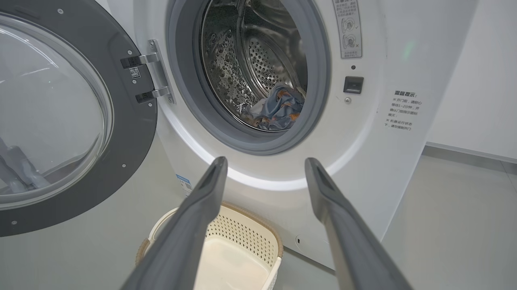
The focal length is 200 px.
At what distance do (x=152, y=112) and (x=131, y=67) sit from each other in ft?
0.31

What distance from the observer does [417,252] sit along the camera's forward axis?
48.5 cm

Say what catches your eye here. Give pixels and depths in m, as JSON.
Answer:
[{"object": "clothes", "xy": [278, 109], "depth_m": 0.469}]

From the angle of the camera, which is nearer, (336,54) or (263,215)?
(336,54)

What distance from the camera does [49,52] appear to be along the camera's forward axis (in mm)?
274

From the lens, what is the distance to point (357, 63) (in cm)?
23.0

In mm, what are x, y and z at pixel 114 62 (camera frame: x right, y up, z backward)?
(-244, 143, -335)

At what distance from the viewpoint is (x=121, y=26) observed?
14.07 inches

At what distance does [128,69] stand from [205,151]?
0.23 m

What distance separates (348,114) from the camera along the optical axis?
265 mm

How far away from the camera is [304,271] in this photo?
47.7 centimetres

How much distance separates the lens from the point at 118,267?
0.51 m

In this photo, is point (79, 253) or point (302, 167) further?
point (79, 253)

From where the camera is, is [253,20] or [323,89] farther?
[253,20]

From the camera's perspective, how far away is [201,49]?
41.5cm

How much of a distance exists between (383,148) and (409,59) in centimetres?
10.7

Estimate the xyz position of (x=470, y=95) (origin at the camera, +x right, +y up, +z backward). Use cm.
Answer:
(69.7, 16.1, -60.9)

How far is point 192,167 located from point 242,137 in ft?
0.60
